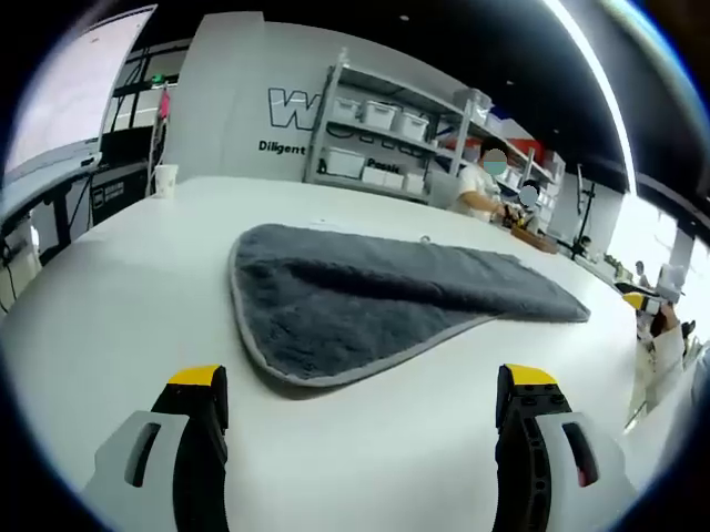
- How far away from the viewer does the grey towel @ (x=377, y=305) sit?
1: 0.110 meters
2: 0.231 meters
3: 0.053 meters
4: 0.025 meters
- 2: 0.231 meters
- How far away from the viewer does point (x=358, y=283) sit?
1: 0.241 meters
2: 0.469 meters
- 1: 0.241 meters
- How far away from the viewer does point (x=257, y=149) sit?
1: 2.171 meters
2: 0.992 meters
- 1: 2.171 meters
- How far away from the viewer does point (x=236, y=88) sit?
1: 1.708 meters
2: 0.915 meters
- 1: 1.708 meters
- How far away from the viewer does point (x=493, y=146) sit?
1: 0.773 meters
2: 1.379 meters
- 2: 1.379 meters
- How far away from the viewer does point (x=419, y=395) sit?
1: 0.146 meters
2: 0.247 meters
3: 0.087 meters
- 1: 0.146 meters
